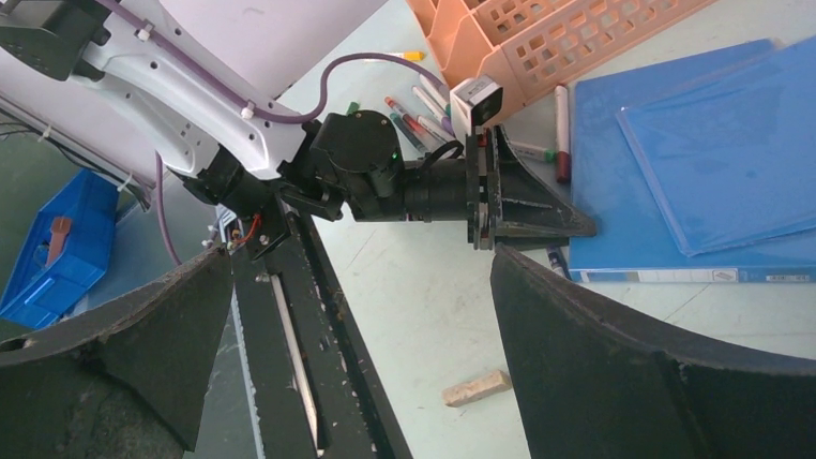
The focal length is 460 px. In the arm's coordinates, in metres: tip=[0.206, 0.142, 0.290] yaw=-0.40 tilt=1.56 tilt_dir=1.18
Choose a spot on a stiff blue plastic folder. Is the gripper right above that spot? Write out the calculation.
Stiff blue plastic folder: at (631, 252)
Going straight down, the gripper lands at: (567, 422)
Error right in the picture ≈ 0.082 m
Error up in the picture ≈ 0.110 m
Picture right, in the arm's axes = (cos(yaw), sin(yaw)) = (cos(-0.40), sin(-0.40)) = (0.921, -0.389)
Picture up, in the arm's axes = (-sin(yaw), cos(yaw)) = (0.389, 0.921)
Move = error right · picture right + error up · picture up = 0.082 · (0.921, -0.389) + 0.110 · (0.389, 0.921) = (0.118, 0.069) m
Goal = tip + move = (0.206, 0.142) + (0.118, 0.069) = (0.324, 0.211) m
Distance to move = √(0.118² + 0.069²) = 0.137 m
Lined up (within 0.02 m)? 0.137 ≥ 0.02, so no
